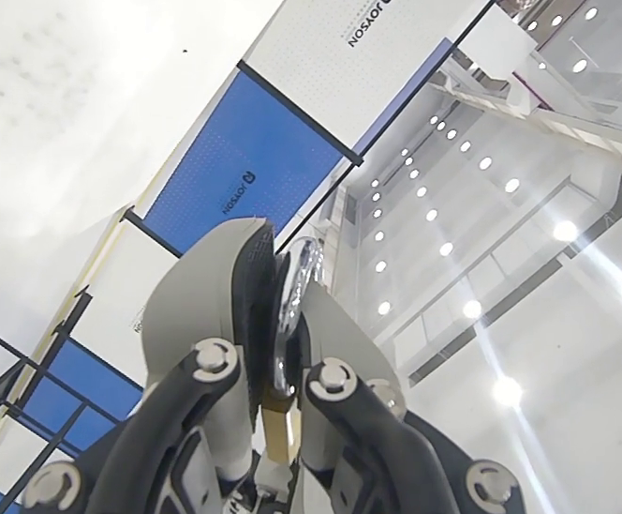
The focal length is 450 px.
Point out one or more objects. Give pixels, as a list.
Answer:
- lock (282, 428)
- silver shackle (298, 292)

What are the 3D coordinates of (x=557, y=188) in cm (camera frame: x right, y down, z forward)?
(524.2, -146.1, 975.5)

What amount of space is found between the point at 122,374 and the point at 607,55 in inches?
447.64

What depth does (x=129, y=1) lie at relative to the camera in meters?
0.253

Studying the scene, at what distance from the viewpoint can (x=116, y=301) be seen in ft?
15.907

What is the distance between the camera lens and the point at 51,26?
0.678ft

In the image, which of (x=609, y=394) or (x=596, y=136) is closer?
(x=609, y=394)

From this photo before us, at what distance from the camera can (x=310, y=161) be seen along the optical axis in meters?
3.425

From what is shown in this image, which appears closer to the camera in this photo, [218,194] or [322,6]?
[322,6]

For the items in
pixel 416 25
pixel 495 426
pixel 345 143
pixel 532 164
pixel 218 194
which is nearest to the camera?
pixel 416 25

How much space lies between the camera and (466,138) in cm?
1196.6

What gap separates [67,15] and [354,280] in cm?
1215.8

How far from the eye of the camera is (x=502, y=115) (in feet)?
37.731

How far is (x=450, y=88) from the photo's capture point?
38.801 ft

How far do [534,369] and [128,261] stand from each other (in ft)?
24.167

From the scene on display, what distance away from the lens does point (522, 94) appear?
413.87 inches

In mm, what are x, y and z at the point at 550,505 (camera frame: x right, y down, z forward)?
(3789, 3914, 7010)

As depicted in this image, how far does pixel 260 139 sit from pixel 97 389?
341.0 centimetres
